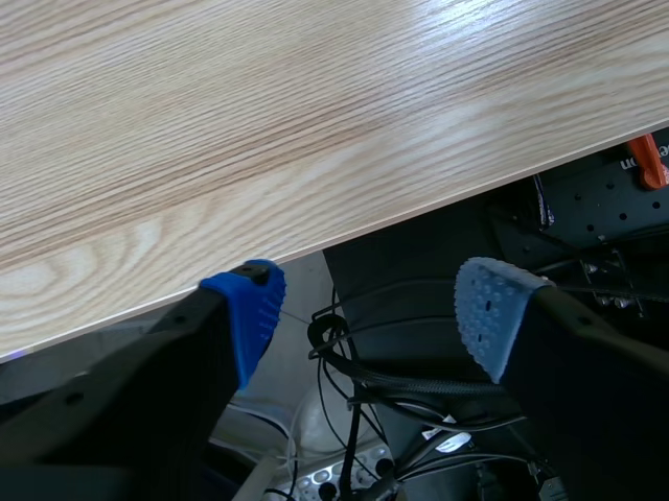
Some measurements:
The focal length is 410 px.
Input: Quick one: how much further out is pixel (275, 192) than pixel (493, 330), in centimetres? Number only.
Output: 5.5
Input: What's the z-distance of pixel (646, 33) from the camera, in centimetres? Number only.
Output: 16.1
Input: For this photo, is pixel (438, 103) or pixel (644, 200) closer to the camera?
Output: pixel (438, 103)
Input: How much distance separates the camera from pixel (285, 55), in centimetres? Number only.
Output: 17.5
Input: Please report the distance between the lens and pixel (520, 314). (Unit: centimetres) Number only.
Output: 10.2
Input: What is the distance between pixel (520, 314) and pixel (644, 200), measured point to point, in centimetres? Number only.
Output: 35.8
